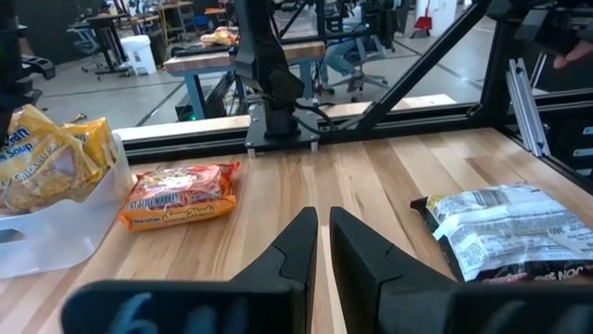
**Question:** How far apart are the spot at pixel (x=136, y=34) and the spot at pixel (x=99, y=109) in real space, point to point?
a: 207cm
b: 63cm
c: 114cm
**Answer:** a

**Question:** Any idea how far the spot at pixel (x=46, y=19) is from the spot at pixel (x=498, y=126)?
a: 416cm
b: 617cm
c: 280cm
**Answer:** b

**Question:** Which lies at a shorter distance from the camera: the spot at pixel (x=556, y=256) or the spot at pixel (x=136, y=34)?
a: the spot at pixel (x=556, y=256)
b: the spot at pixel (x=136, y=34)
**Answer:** a

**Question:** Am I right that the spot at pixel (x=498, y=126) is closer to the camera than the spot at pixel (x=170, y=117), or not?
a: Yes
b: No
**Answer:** a

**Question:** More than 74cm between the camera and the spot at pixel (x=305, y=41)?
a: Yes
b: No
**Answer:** a

